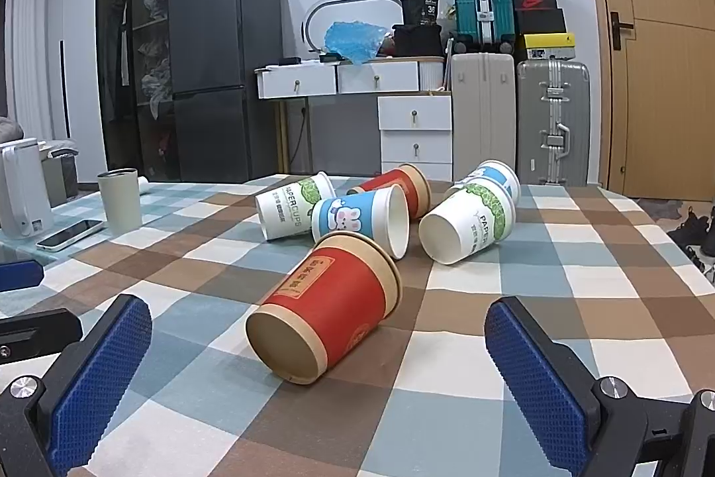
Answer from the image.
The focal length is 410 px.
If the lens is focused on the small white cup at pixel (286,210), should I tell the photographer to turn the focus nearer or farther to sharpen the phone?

farther

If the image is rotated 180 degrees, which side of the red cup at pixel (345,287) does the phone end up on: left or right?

right

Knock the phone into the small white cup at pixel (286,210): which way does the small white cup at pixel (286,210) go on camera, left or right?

right

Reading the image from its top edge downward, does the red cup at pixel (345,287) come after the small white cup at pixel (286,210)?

yes

